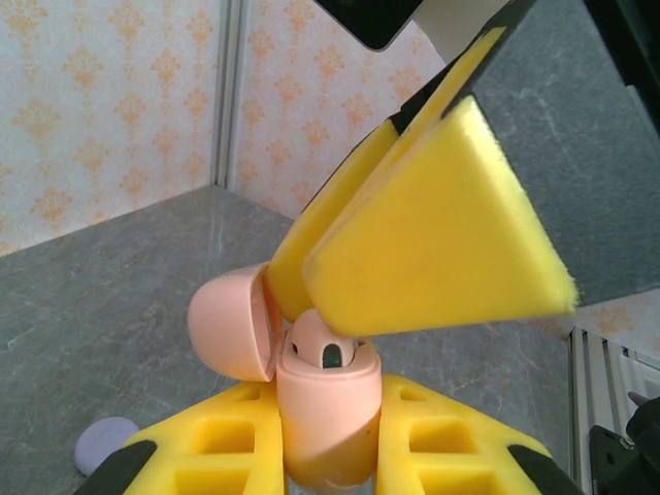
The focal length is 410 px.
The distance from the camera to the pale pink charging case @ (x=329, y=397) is 6.7 cm.
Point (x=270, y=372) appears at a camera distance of 7.4 cm.
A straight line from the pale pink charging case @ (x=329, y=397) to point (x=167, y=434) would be 2.6 cm long.
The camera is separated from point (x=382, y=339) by 53.6 cm.
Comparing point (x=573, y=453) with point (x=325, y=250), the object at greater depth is point (x=573, y=453).
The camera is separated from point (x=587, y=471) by 42.1 cm.
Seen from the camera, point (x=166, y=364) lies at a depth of 43.2 cm.
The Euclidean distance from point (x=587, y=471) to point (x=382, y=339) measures 25.6 cm.
